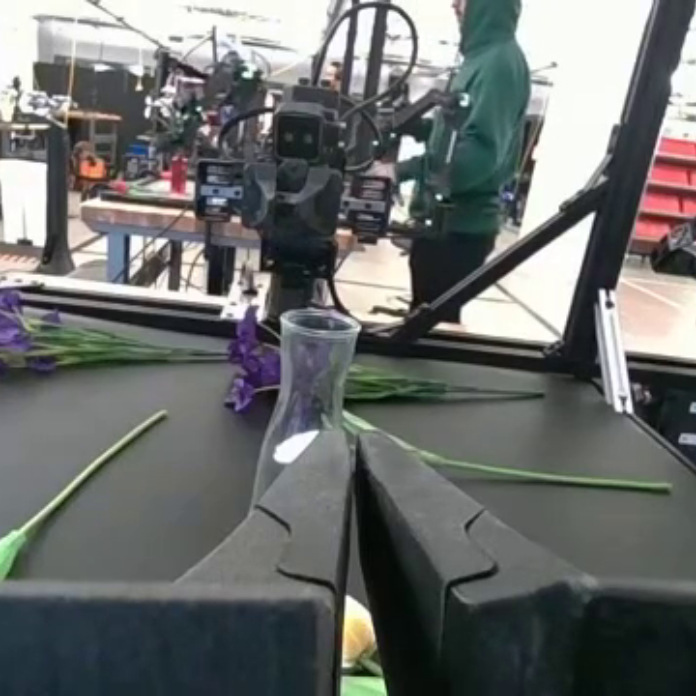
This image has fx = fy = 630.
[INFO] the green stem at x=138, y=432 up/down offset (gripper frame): down by 180mm
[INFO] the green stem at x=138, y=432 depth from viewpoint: 514mm
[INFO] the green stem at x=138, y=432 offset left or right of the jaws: left by 144mm
